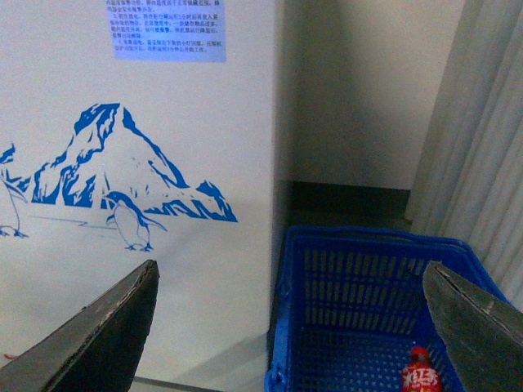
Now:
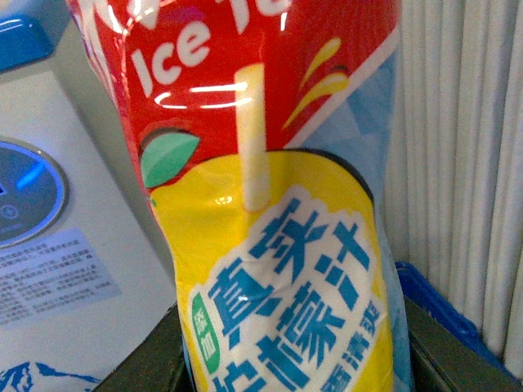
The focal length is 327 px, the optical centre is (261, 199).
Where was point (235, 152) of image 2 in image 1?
out of view
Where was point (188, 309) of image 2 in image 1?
moved
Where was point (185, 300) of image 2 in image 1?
moved
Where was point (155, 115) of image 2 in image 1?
out of view
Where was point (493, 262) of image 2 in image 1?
out of view
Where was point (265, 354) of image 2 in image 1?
out of view
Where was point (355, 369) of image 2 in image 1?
out of view
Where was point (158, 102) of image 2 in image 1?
out of view
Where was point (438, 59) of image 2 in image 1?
out of view
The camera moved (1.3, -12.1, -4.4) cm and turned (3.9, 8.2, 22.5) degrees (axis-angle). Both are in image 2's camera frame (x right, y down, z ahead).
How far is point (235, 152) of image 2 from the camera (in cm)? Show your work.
Same point in image 1: out of view, so can't triangulate
Depth: about 6.0 cm
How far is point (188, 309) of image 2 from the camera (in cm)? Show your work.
Same point in image 1: it moved, so can't triangulate
Depth: about 6.7 cm
